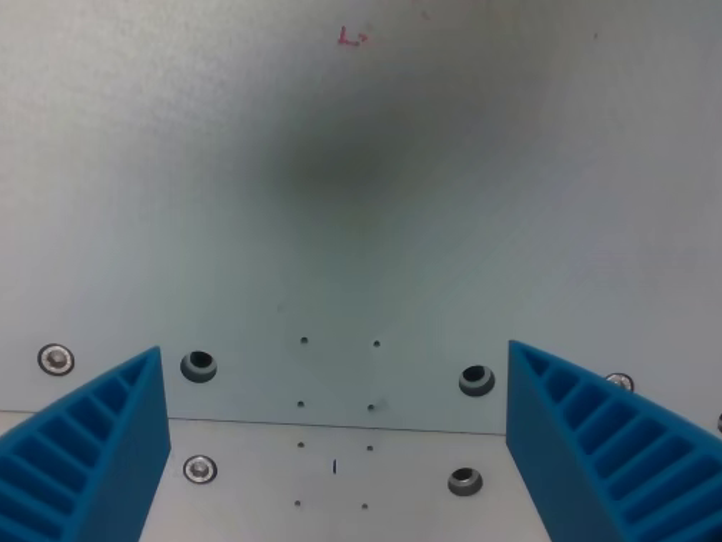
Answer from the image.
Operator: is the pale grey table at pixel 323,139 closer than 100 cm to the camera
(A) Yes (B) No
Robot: A
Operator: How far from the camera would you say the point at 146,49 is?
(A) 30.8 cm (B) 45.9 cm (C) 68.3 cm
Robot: B
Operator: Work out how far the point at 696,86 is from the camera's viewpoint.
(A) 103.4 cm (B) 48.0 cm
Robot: B
